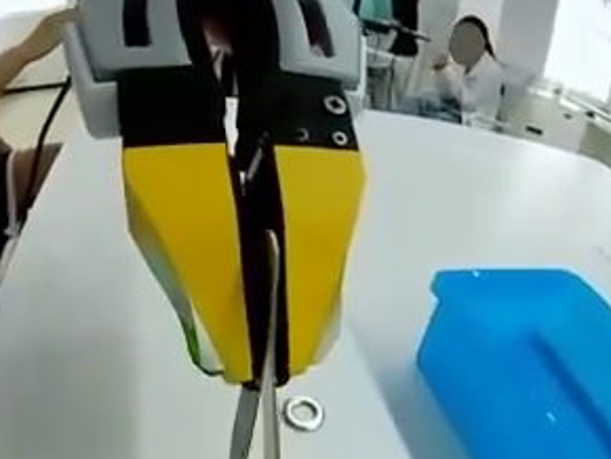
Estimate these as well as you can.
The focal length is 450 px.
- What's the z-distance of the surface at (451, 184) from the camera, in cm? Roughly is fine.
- 51 cm.
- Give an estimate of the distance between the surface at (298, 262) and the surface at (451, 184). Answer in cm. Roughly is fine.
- 46 cm.
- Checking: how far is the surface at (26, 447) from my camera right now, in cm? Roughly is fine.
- 14 cm.
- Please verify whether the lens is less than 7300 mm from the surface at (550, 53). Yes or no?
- Yes.
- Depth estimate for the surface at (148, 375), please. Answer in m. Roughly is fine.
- 0.19 m.
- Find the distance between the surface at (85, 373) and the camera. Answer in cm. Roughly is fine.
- 18 cm.
